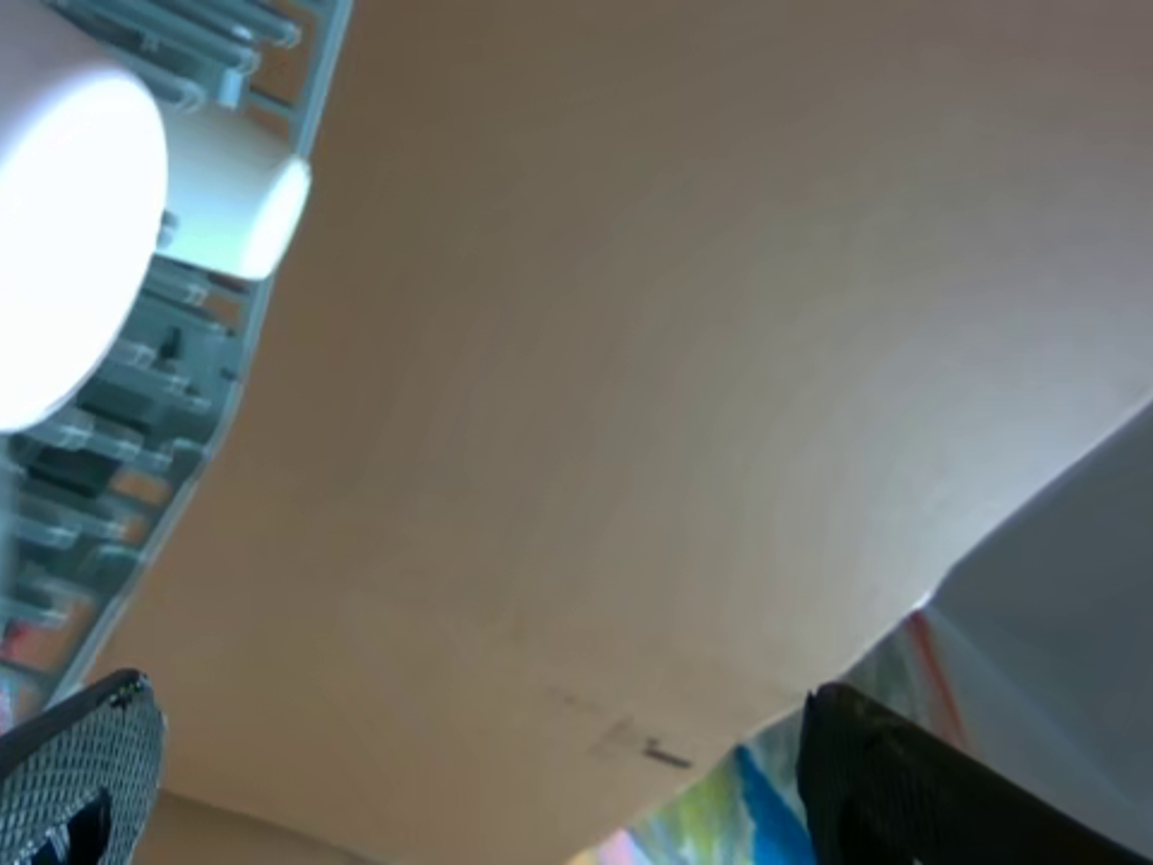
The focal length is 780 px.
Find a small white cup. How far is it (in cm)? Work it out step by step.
Pixel: (236, 193)
Endpoints: (233, 275), (236, 116)
Apparent size = √((236 − 233)² + (275 − 116)²) = 159 px
Real size ≈ 6.3 cm
Distance from the camera = focal length × real size ÷ apparent size = 780 × 6.3 ÷ 159 = 30.9 cm
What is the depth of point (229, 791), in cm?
126.2
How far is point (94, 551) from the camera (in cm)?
40.7
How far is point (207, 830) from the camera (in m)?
1.293
